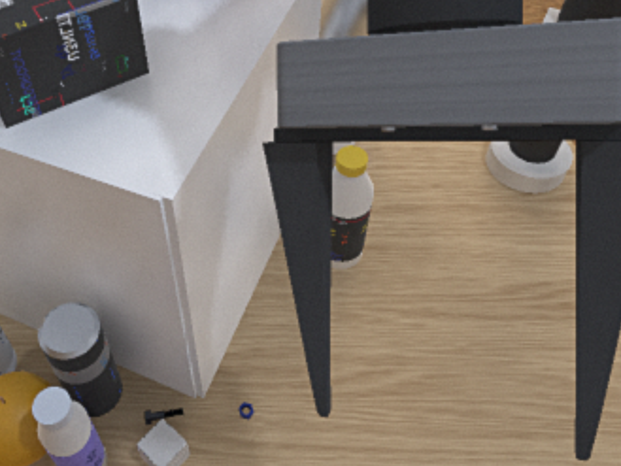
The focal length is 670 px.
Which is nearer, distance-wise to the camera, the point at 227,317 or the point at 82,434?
the point at 82,434

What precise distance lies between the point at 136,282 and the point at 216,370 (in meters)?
0.198

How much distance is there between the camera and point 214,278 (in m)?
0.576

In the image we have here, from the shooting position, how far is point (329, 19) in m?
0.691

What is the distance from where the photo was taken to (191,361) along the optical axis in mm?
615

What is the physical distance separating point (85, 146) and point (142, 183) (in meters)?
0.055

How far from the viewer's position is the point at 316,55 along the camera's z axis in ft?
0.809

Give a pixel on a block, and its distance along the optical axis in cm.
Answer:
(163, 449), 61.1 cm

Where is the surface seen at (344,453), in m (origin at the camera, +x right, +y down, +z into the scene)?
(0.027, 0.200, 0.657)

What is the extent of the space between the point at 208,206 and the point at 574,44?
32.0cm

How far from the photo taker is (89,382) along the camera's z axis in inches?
23.28

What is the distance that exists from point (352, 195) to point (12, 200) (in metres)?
0.325

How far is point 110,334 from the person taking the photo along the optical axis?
631 mm

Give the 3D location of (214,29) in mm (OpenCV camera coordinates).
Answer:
(-77, -164, 526)

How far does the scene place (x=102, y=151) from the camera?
44.2 centimetres

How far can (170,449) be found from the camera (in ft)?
2.006

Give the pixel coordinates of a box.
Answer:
(53, 34)
